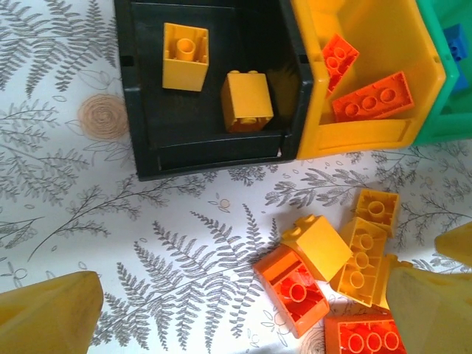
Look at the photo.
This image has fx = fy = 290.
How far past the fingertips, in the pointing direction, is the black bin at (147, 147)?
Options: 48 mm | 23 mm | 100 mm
100 mm
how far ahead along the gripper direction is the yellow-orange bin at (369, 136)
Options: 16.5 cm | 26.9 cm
16.5 cm
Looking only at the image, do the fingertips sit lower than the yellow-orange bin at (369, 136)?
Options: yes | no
yes
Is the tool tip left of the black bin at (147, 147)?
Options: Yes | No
No
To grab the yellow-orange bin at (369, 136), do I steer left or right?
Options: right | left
right
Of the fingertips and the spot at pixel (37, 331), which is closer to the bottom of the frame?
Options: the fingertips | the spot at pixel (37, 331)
the spot at pixel (37, 331)
